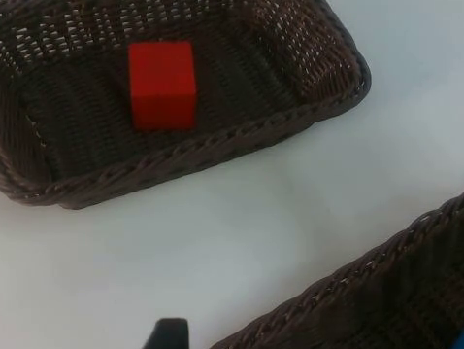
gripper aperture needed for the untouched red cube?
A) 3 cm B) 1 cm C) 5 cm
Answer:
C) 5 cm
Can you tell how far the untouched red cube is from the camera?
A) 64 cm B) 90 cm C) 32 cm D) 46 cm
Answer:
D) 46 cm
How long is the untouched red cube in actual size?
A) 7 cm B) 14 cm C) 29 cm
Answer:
A) 7 cm
